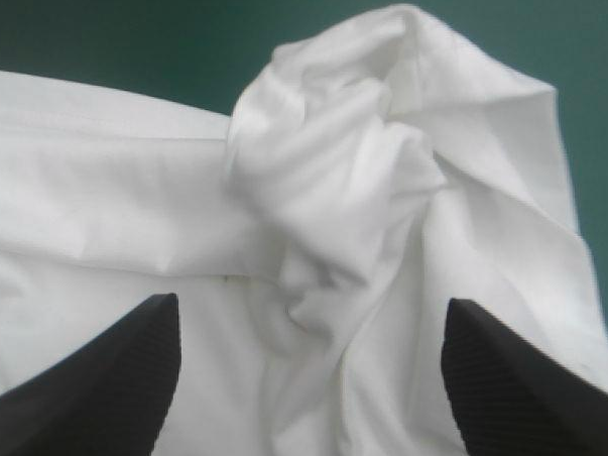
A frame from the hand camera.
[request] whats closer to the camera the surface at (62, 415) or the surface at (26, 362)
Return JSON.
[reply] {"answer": "surface at (62, 415)"}
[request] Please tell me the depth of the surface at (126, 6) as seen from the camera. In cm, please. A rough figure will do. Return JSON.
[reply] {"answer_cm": 22}
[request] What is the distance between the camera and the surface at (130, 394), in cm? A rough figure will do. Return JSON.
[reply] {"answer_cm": 10}
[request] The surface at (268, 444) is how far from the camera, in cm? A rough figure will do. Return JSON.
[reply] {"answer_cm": 20}
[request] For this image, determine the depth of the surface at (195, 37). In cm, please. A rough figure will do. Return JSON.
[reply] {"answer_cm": 22}
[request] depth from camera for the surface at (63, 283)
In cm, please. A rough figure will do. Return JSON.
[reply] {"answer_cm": 20}
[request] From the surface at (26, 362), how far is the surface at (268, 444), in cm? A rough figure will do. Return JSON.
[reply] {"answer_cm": 10}
